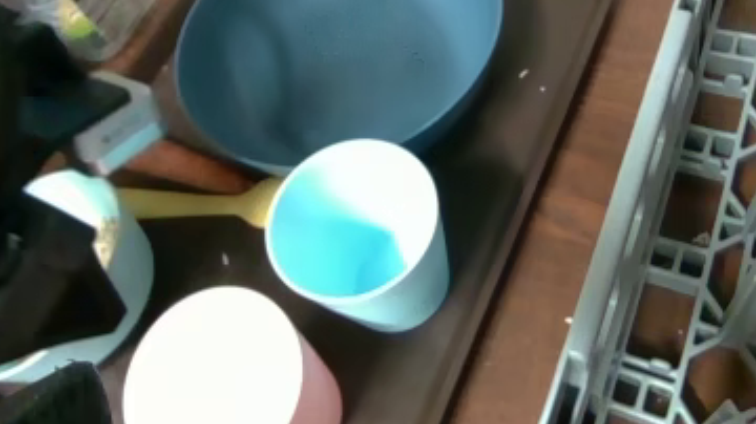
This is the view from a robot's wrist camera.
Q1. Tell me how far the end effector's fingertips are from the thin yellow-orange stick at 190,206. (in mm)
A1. About 346 millimetres.

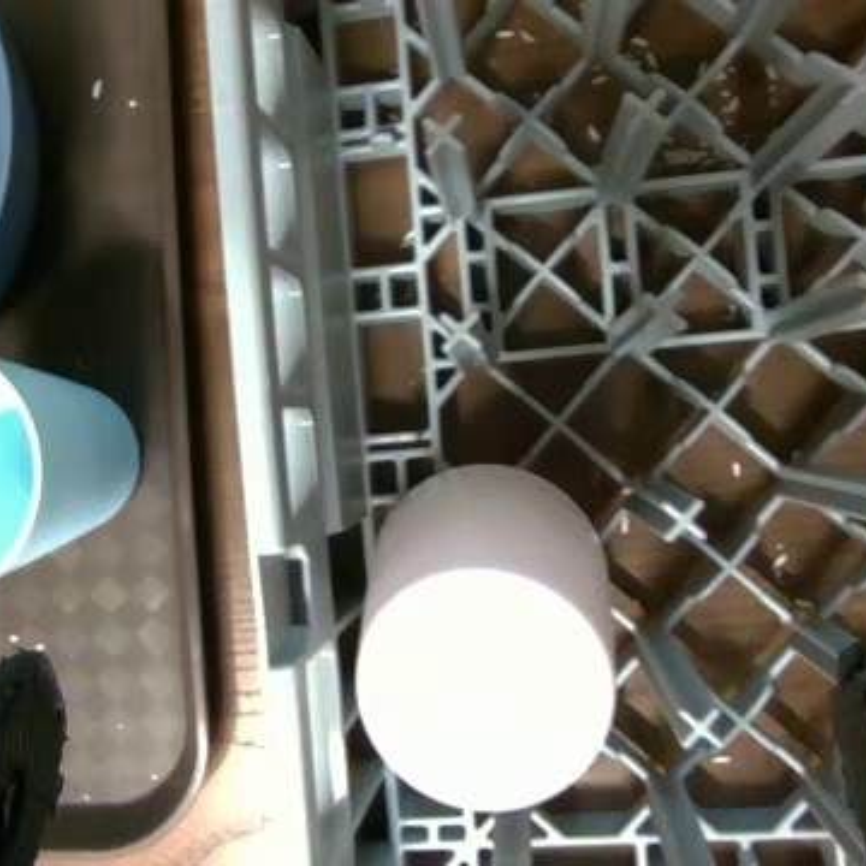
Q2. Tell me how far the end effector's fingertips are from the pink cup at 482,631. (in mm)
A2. About 75 millimetres.

